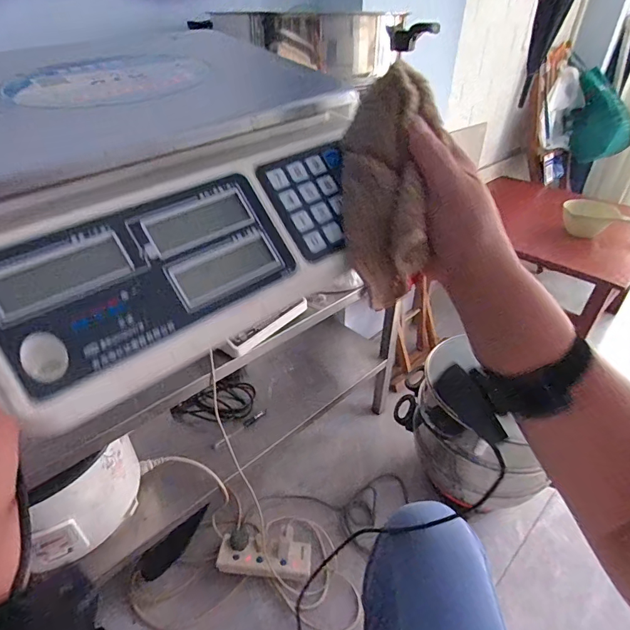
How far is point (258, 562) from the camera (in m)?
0.88
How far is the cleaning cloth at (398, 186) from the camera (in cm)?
29.4
